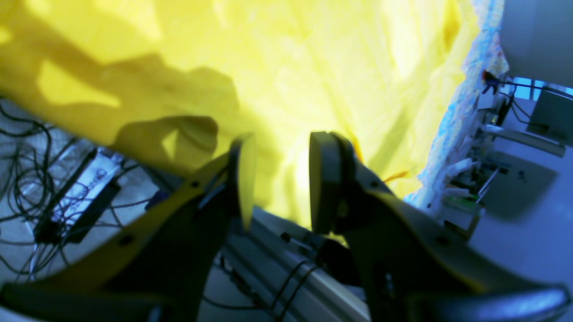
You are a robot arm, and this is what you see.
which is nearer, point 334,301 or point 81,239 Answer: point 334,301
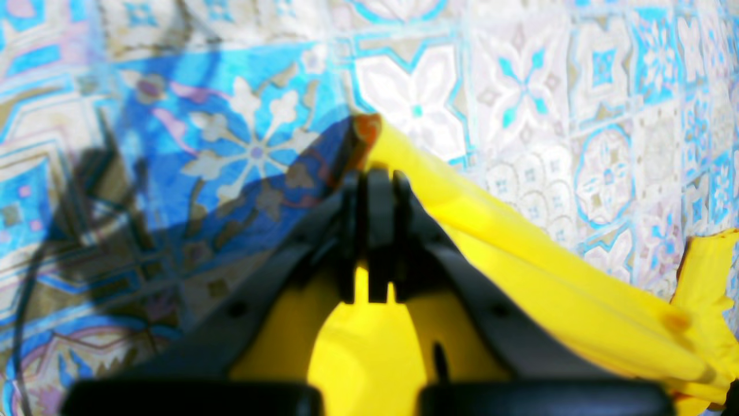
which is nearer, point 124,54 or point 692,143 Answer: point 124,54
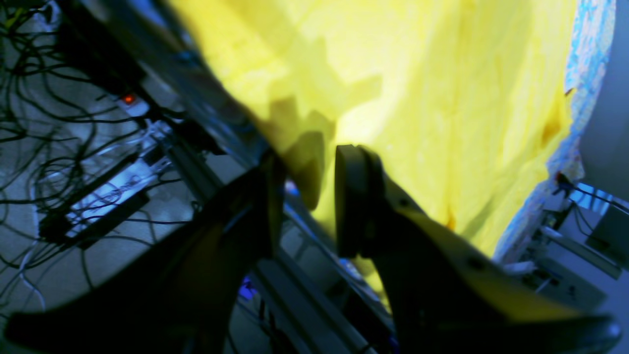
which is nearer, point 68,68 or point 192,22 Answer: point 192,22
